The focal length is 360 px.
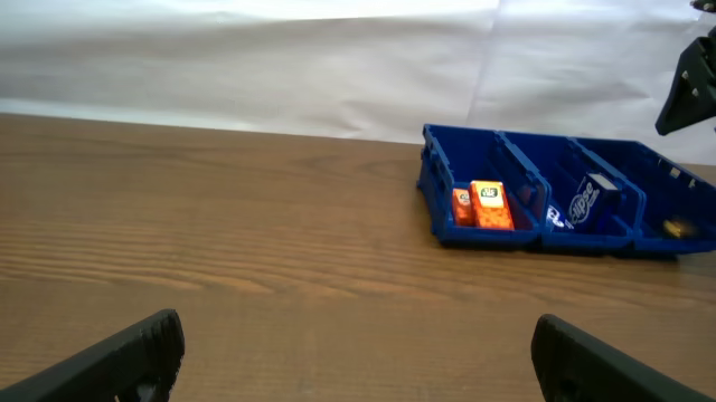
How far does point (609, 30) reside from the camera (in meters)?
0.522

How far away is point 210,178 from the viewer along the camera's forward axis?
0.466 m

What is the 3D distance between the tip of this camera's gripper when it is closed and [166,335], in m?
0.048

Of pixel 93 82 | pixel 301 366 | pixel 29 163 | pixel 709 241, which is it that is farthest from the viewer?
pixel 93 82

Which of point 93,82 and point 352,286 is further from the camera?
point 93,82

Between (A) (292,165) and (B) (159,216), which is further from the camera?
(A) (292,165)

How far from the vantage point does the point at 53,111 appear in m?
0.576

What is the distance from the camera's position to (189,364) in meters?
0.253

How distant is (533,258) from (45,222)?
19.89 inches

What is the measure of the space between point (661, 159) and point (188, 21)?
649 mm

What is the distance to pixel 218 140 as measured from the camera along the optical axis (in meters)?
0.562

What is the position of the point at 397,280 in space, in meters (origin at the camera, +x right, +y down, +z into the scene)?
(0.045, 0.074, 0.340)

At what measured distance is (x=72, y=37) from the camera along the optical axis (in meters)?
0.520

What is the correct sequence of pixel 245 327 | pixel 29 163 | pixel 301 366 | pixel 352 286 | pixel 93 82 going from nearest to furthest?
1. pixel 301 366
2. pixel 245 327
3. pixel 352 286
4. pixel 29 163
5. pixel 93 82

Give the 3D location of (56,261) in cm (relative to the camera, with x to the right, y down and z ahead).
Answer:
(-26.2, 5.4, 32.1)

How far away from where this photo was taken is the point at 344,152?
56.3cm

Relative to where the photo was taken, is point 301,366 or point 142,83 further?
point 142,83

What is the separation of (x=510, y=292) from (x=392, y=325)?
0.127 m

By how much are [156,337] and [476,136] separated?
463 mm

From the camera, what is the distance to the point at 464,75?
21.70 inches

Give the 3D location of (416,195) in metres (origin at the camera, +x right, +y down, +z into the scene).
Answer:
(0.087, -0.008, 0.474)

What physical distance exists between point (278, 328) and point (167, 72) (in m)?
0.453

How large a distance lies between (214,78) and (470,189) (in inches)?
16.17

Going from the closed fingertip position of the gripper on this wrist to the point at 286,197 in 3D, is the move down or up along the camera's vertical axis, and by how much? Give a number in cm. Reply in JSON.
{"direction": "up", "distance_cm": 4.2}

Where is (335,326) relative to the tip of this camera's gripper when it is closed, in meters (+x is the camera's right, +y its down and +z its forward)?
(-0.012, 0.064, 0.194)

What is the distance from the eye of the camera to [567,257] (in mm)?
392

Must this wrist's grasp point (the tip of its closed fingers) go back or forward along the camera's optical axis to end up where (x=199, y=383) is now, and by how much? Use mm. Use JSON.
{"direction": "forward", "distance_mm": 145}
